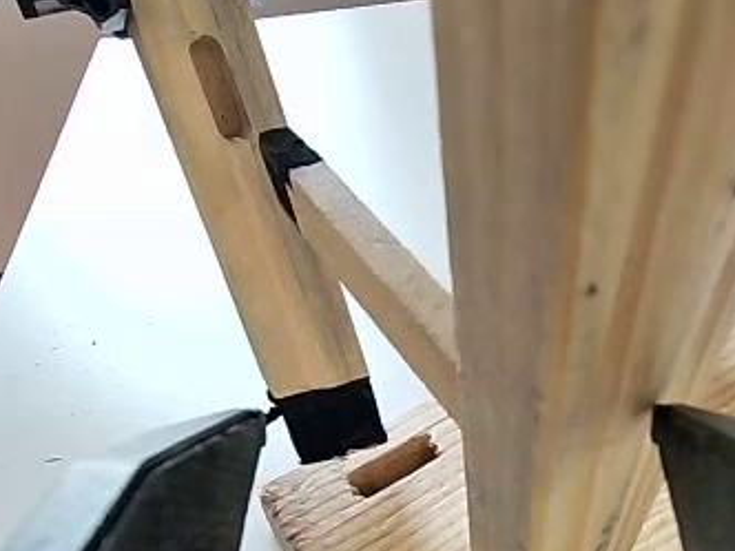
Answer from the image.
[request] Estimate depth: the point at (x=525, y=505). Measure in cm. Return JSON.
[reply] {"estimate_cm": 10.4}
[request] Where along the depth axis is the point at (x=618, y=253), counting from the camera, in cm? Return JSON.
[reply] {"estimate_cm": 7.4}
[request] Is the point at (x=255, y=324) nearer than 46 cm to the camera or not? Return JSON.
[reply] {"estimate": true}
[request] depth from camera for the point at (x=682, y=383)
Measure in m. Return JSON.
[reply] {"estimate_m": 0.098}
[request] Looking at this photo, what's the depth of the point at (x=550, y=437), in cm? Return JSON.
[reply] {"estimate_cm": 9.0}
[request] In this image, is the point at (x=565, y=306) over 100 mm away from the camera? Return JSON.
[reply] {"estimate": false}
